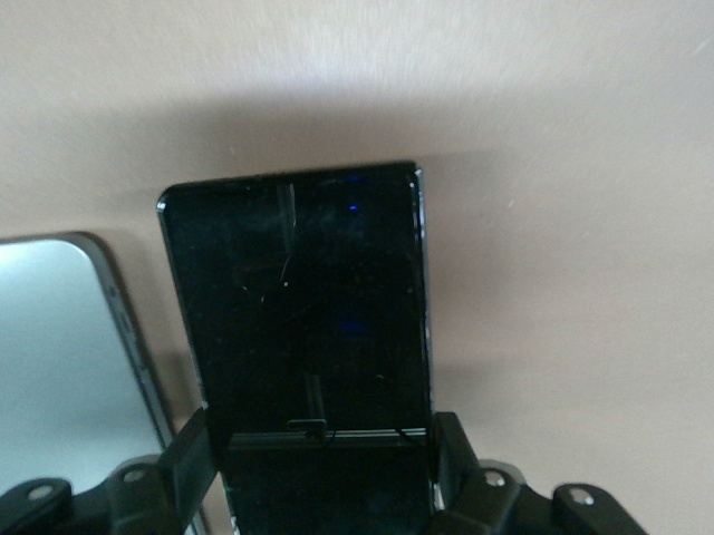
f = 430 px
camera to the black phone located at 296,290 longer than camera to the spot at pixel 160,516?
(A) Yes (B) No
(A) Yes
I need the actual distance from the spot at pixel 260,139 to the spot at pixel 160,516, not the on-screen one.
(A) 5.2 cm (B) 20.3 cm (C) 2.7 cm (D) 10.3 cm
(D) 10.3 cm
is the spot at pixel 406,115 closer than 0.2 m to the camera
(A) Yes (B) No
(A) Yes
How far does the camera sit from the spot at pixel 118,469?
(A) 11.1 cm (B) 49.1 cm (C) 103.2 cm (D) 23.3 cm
(A) 11.1 cm
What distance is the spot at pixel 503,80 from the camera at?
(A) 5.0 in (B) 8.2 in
(A) 5.0 in
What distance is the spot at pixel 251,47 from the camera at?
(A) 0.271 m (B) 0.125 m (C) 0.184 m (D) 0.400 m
(B) 0.125 m
